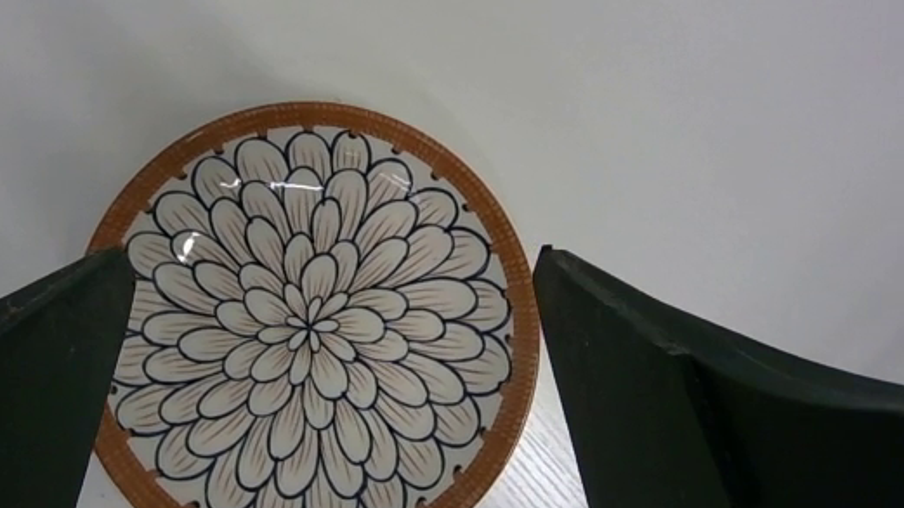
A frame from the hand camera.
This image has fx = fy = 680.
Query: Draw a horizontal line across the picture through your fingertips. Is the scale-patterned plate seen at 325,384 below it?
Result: yes
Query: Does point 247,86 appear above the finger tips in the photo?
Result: yes
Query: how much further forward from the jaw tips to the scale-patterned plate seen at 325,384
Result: 0.050 m
